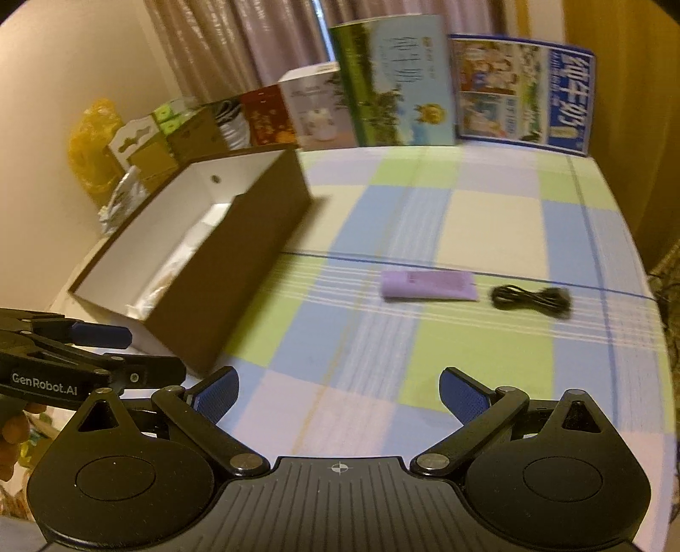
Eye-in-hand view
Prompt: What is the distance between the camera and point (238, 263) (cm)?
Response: 37 centimeters.

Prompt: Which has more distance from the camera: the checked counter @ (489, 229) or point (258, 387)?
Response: The checked counter @ (489, 229).

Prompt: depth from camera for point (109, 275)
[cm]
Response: 40 centimeters.

